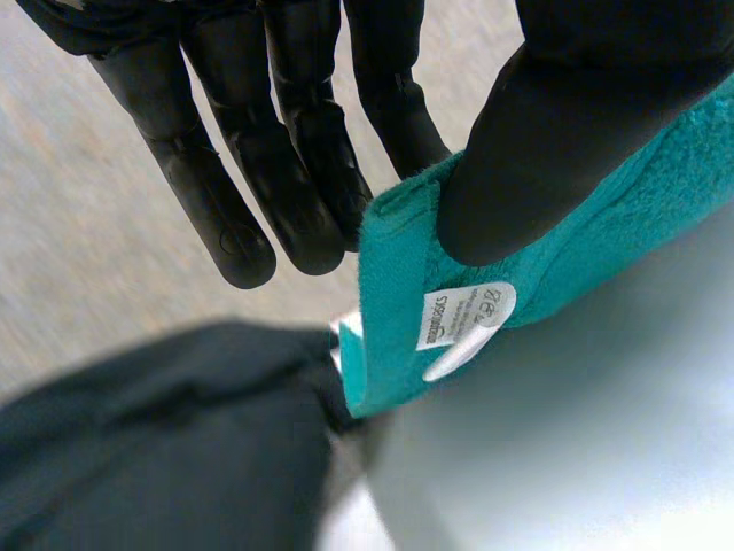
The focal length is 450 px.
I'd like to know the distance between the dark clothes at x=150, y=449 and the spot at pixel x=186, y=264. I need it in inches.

13.5 in

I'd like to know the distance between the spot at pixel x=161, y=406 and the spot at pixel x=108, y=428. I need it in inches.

1.7 in

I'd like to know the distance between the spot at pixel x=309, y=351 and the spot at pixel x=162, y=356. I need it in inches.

5.5 in

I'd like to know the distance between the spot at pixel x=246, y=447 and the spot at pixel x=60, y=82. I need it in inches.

21.2 in

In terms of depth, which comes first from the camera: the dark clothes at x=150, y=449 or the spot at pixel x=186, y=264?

the dark clothes at x=150, y=449

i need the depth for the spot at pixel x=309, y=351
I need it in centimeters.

42.6 cm

